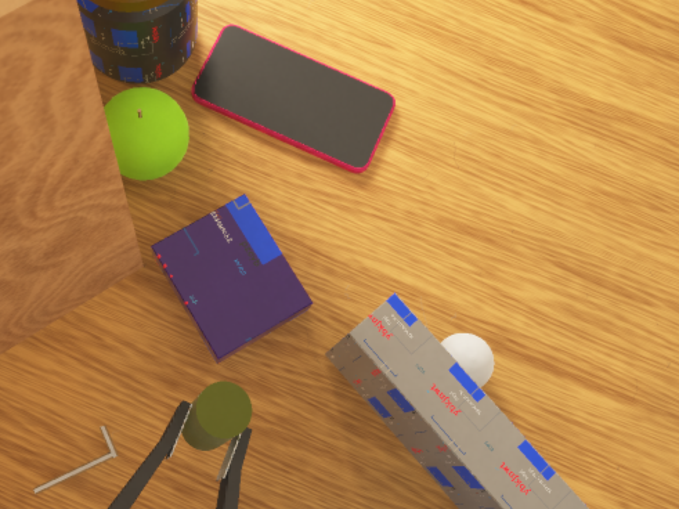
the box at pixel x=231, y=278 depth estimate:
561 millimeters
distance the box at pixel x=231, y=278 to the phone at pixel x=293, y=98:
152 millimeters
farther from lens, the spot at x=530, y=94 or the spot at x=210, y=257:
the spot at x=530, y=94
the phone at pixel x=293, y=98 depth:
623 millimeters
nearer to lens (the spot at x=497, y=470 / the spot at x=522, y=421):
the spot at x=497, y=470
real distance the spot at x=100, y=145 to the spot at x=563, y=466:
405 millimeters
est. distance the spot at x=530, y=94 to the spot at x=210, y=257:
286 millimeters
